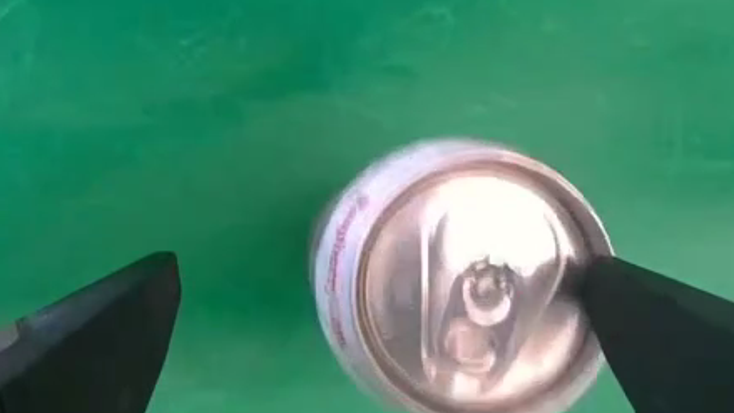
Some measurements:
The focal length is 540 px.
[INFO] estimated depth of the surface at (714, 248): 240 millimetres
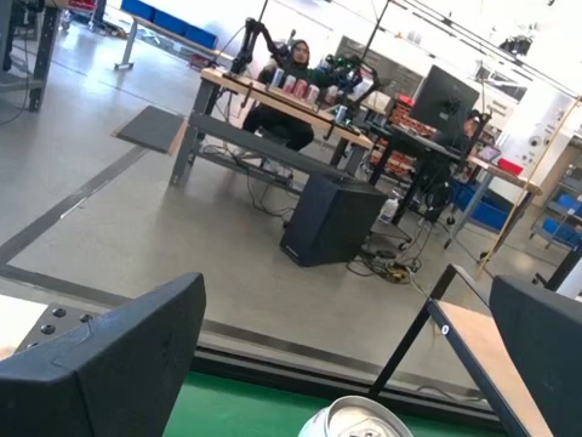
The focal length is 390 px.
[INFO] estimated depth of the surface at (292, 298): 2217 millimetres
